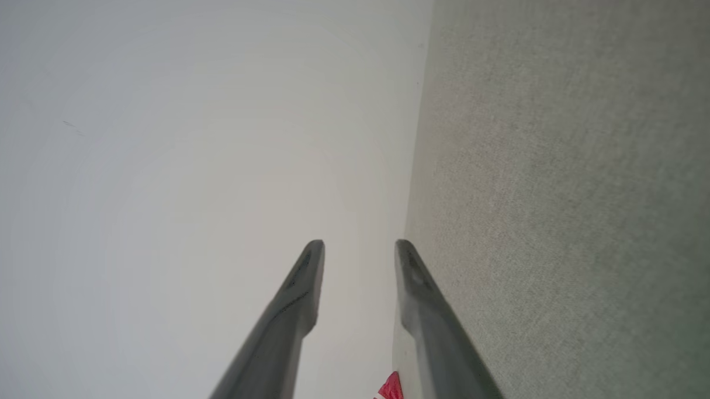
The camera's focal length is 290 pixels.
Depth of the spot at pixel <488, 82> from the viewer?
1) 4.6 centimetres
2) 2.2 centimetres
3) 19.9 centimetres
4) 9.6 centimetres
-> 3) 19.9 centimetres
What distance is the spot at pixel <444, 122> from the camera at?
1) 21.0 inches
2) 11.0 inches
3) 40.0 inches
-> 2) 11.0 inches
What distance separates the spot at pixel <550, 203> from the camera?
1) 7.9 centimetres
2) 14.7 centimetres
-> 2) 14.7 centimetres
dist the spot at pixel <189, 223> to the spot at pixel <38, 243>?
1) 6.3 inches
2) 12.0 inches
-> 2) 12.0 inches
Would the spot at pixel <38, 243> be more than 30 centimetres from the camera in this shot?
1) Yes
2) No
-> 1) Yes
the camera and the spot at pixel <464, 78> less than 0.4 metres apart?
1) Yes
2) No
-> 1) Yes
